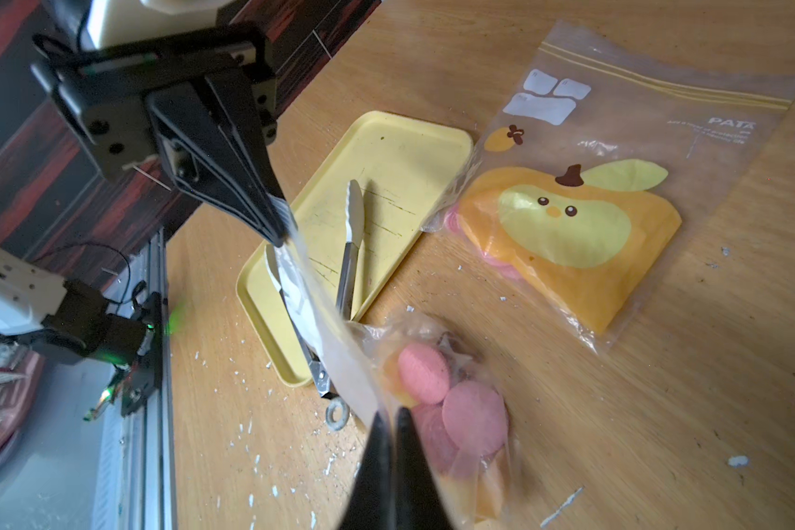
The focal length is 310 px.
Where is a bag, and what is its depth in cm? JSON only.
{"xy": [621, 142], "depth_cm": 24.6}
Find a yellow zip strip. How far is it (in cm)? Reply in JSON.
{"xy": [658, 88], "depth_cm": 25.3}
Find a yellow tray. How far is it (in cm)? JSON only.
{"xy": [402, 156], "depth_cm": 38.7}
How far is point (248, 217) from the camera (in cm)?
16.0
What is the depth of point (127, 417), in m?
0.442
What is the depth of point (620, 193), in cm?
21.5
